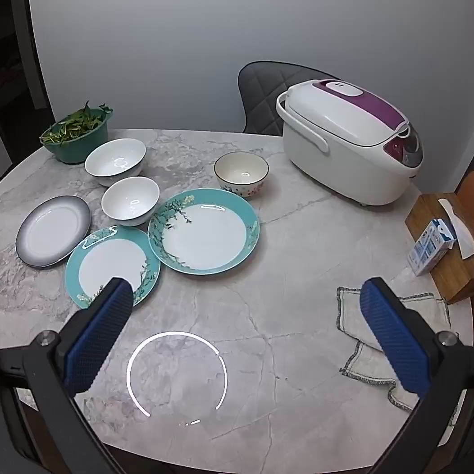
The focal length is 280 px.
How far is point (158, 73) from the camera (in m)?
1.077
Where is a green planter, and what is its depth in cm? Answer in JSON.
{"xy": [70, 151], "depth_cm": 61.7}
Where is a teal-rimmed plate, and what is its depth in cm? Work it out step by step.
Location: (200, 230)
Edges: (148, 231), (259, 231)
Span in the image = 259 − 148 = 111 px
Physical span ≈ 20.0 cm
Distance = focal length × physical span / span in the image = 280 × 20.0 / 111 = 50.5 cm
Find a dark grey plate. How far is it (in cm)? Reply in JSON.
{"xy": [58, 225], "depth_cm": 51.1}
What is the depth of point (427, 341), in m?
0.061
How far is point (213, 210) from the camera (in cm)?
54.6
